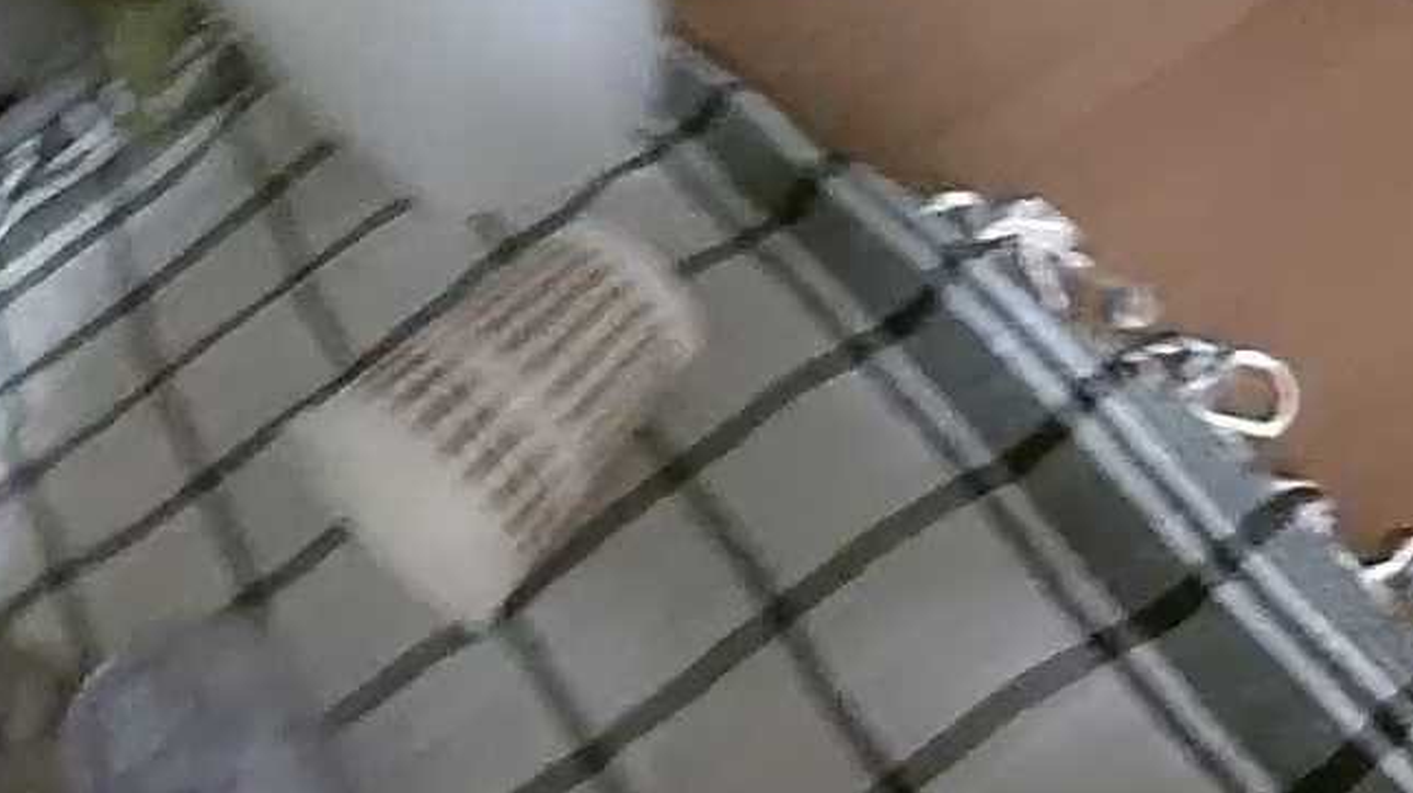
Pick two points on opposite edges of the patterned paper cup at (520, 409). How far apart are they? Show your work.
Real size ≈ 5.8 cm
Edge pixels: (431, 320), (595, 484)
Size in the image = √((595 - 431)² + (484 - 320)²) = 232 px
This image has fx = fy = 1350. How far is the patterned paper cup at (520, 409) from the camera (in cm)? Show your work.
Distance from the camera = focal length × real size / size in the image = 1350 × 5.8 / 232 = 33.8 cm
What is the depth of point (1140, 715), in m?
0.294
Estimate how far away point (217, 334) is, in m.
0.438
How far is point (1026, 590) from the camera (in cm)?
31.7
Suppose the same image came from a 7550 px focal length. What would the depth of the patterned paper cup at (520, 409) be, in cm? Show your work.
Distance from the camera = focal length × real size / size in the image = 7550 × 5.8 / 232 = 188.8 cm
